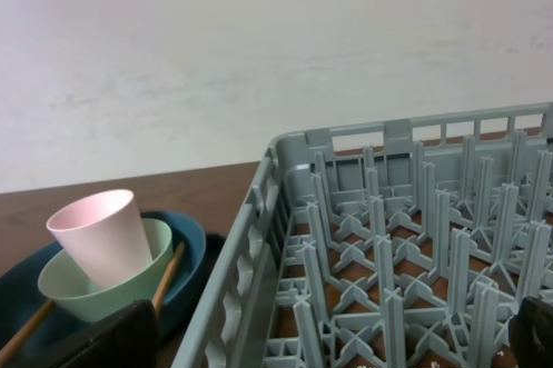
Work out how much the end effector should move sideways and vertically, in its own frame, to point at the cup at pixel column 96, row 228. It's 8.1 inches left and 3.2 inches down.
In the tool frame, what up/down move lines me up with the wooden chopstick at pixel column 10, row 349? The gripper should go 5.3 inches down.
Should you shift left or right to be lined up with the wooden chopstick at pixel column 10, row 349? Looks like left.
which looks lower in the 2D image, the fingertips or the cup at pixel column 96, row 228 In the 2D image, the fingertips appear lower than the cup at pixel column 96, row 228.
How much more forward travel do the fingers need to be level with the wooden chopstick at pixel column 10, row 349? About 4.6 inches along the axis.
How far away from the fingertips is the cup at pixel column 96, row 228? 11.7 inches, roughly.
